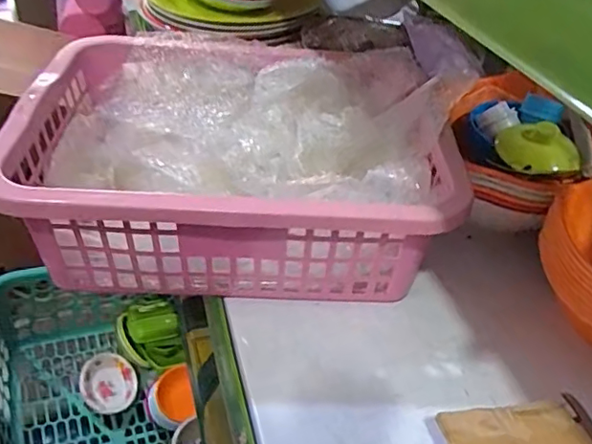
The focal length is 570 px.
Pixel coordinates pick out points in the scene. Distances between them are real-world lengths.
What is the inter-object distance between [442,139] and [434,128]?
1.4cm

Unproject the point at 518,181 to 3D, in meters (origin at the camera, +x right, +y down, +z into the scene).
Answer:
(0.221, -0.040, 0.553)

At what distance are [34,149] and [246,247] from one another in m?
0.217

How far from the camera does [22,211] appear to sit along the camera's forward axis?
1.464 ft

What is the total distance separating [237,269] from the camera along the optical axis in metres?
0.526

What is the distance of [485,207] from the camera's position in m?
0.649

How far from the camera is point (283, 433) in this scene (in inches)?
18.00

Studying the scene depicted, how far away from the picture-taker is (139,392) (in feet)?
2.867

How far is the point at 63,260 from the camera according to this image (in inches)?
20.43

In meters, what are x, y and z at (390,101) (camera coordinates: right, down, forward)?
(0.106, -0.134, 0.628)

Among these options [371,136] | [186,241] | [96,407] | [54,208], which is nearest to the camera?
[54,208]

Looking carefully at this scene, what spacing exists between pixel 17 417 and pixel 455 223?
688 millimetres

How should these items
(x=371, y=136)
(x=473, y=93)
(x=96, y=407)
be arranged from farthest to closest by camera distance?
(x=96, y=407) → (x=473, y=93) → (x=371, y=136)

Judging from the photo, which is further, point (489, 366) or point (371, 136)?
point (371, 136)

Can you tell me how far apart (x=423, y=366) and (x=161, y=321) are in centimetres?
48.7

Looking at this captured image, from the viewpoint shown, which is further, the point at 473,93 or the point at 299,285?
the point at 473,93

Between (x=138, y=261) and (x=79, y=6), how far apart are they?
1022 millimetres

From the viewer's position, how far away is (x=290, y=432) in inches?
18.09

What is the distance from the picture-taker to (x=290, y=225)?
17.96 inches

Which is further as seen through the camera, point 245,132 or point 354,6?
point 354,6

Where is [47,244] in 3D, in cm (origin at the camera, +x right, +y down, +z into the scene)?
(-21.6, 2.0, 50.3)

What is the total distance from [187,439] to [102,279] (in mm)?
371

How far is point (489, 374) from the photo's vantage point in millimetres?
512
